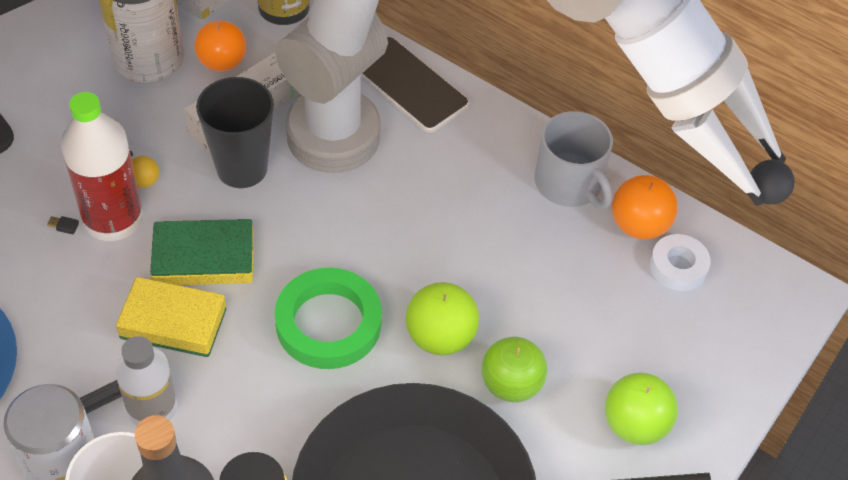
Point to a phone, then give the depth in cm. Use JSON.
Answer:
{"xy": [414, 88], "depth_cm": 161.4}

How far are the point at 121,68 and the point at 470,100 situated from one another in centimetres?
43.1

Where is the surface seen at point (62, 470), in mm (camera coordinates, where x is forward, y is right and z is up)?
(1233, -343, -218)

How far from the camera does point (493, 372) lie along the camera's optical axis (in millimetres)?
1333

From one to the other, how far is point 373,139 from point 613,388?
1.386 feet

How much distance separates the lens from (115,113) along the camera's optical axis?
1580 millimetres

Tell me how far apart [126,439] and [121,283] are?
10.26 inches

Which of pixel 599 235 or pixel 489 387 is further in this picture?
pixel 599 235

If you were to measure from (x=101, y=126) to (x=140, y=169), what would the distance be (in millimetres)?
143

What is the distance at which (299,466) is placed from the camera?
1.271 meters

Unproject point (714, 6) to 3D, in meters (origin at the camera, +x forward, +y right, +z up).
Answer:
(1.619, 0.362, 0.291)

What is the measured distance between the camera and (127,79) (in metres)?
1.613

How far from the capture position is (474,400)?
1.320m

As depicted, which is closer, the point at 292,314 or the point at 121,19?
the point at 292,314

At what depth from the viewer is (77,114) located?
1324 millimetres

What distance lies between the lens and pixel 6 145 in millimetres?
1533

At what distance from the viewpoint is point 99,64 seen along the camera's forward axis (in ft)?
5.334

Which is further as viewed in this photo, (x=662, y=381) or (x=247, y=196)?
(x=247, y=196)
